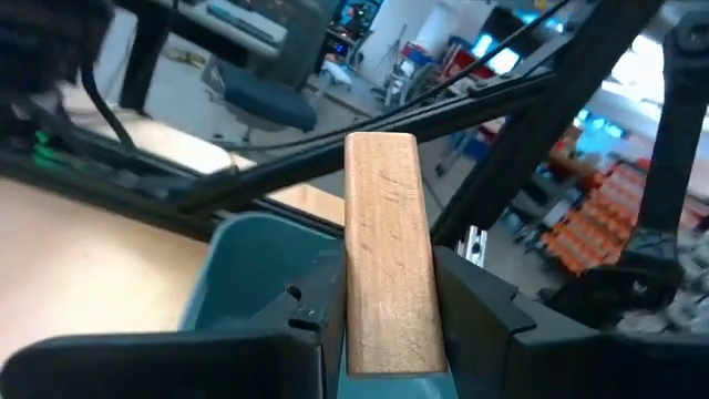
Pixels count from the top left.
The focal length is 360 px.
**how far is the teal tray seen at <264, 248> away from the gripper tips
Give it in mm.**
About 127 millimetres

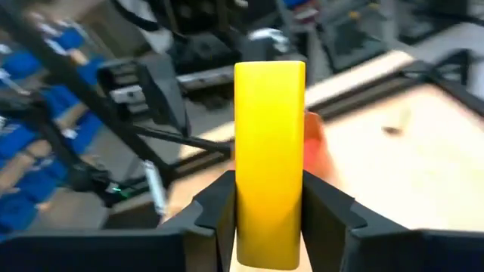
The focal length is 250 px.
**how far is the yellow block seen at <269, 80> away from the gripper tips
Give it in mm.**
About 46 millimetres

